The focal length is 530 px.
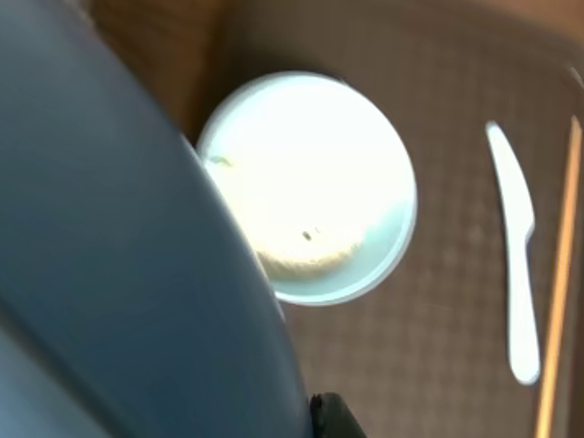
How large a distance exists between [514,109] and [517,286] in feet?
0.415

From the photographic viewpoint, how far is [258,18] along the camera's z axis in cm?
33.2

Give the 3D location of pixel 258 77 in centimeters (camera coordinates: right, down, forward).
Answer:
(-2.0, -8.6, 32.7)

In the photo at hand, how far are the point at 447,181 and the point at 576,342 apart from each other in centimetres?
14.9

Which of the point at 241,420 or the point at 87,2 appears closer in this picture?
the point at 241,420

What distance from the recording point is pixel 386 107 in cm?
35.0

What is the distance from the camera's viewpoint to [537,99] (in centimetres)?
38.8

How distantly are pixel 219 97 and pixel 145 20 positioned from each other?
0.061 metres

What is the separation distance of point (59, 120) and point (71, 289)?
0.021 meters

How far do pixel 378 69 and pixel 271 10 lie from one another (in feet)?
0.257

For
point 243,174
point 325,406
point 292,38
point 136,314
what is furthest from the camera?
point 292,38

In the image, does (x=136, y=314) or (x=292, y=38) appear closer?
(x=136, y=314)

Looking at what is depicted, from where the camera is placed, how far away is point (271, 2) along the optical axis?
336 millimetres

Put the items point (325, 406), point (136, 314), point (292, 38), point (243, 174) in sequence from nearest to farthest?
point (136, 314) < point (325, 406) < point (243, 174) < point (292, 38)

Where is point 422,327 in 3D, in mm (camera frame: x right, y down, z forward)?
(83, 69, 336)

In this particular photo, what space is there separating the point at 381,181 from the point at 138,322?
9.96 inches

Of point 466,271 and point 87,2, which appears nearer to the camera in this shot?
point 87,2

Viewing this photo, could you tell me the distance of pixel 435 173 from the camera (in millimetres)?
354

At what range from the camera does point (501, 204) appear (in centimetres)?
36.5

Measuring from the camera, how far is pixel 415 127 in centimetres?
35.5

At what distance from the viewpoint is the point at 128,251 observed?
0.207ft

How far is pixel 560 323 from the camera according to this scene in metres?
0.367

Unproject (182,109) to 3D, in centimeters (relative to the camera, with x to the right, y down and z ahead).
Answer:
(-6.3, -6.4, 31.2)
